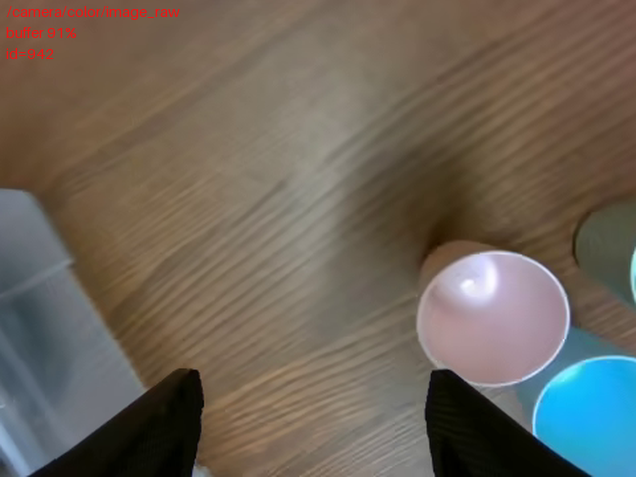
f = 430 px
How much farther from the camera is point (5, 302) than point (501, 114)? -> 5.8 cm
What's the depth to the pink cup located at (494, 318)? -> 28.2 cm
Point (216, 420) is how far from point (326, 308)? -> 13.6 cm
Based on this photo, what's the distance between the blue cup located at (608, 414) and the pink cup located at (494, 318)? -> 8.4 cm
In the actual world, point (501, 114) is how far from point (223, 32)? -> 19.7 cm
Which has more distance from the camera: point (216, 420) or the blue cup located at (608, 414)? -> point (216, 420)
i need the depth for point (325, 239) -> 31.4 cm
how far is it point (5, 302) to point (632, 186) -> 47.5 cm
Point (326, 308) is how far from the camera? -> 32.4 cm
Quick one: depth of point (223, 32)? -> 29.5 cm
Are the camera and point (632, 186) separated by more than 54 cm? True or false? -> false
